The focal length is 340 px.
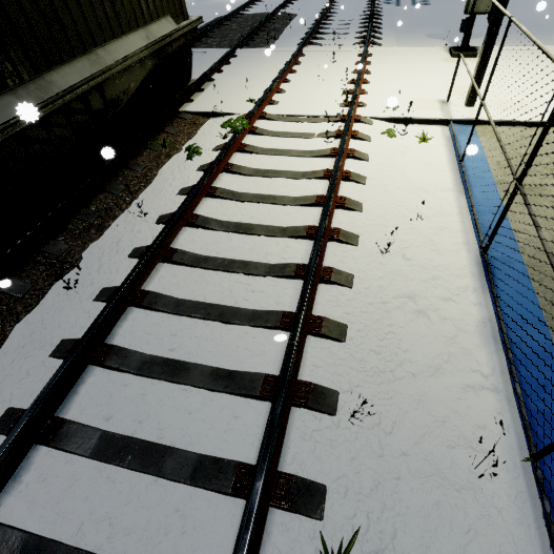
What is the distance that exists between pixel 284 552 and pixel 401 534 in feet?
2.85

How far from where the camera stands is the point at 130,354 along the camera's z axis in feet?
11.6

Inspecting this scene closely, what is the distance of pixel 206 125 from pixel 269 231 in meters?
4.37

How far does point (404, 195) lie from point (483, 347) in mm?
2806

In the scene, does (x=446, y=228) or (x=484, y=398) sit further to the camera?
(x=446, y=228)

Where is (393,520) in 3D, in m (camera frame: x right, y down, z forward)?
(0.88, 1.82, 2.51)

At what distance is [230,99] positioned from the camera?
27.4ft

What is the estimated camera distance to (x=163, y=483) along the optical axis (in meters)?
2.76

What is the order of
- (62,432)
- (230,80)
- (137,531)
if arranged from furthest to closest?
(230,80)
(62,432)
(137,531)

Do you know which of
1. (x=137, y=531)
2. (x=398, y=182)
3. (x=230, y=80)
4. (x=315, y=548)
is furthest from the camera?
(x=230, y=80)

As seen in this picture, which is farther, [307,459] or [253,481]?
[307,459]

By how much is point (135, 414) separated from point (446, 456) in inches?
108

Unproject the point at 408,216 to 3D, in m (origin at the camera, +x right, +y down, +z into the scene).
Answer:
(1.97, -0.91, 4.95)

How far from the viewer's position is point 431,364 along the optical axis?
3.35 meters

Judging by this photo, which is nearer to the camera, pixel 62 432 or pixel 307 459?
pixel 307 459

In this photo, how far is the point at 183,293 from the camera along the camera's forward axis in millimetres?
4122

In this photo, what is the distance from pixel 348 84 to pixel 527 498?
892 centimetres

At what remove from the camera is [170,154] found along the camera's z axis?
6861 millimetres

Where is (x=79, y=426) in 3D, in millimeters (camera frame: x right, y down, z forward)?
(-1747, 1320, 3054)

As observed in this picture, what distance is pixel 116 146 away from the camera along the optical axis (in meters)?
7.06

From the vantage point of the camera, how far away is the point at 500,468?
106 inches

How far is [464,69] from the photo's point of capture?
8.67m

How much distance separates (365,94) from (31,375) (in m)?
8.36
